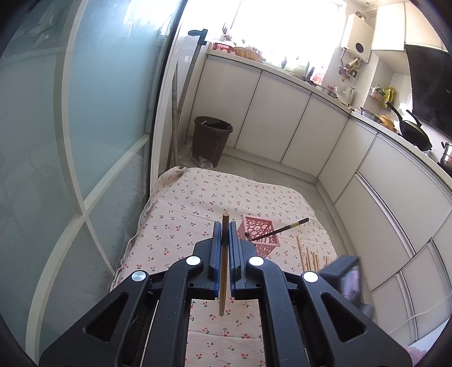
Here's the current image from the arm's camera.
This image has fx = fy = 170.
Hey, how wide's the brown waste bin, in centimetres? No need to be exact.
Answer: 21
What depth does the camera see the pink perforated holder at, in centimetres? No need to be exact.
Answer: 40
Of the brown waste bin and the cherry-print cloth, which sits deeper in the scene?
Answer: brown waste bin
